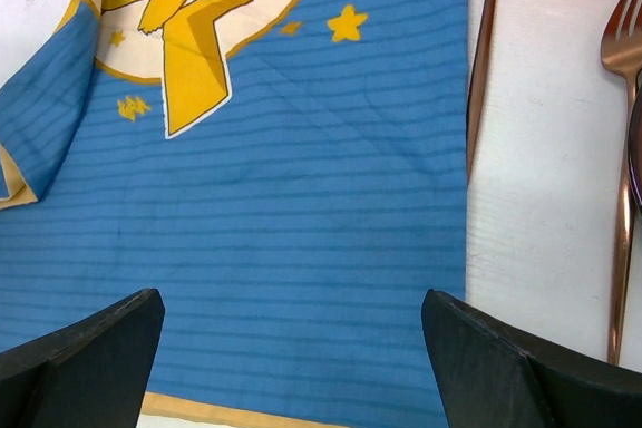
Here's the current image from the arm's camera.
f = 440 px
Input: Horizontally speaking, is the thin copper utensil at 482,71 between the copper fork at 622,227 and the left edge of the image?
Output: yes
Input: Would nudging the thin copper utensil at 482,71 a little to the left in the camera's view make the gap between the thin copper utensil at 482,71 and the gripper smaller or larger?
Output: smaller
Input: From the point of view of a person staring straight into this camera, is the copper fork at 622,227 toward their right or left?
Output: left
